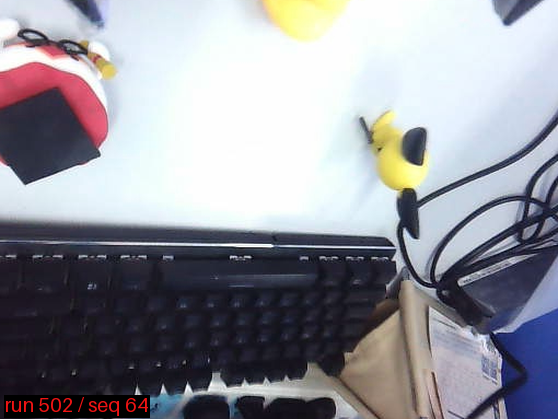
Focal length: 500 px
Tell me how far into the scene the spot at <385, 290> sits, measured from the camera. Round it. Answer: From the lens, the spot at <385, 290> is about 40 centimeters away.
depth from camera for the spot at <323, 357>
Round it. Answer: Along the camera's viewing axis, the spot at <323, 357> is 42 centimeters out.
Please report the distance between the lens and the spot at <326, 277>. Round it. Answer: From where the picture was taken, the spot at <326, 277> is about 36 centimeters away.
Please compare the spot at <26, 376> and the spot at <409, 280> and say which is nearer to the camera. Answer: Of the two, the spot at <26, 376> and the spot at <409, 280>, the one nearest the camera is the spot at <26, 376>.
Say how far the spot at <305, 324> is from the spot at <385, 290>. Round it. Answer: The straight-line distance between the spot at <305, 324> and the spot at <385, 290> is 7 centimeters.
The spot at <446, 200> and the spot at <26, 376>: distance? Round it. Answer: The spot at <446, 200> and the spot at <26, 376> are 32 centimeters apart.
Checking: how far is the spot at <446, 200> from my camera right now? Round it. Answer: The spot at <446, 200> appears at a camera distance of 39 centimeters.
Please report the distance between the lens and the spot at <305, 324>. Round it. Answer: The range from the camera to the spot at <305, 324> is 38 centimeters.
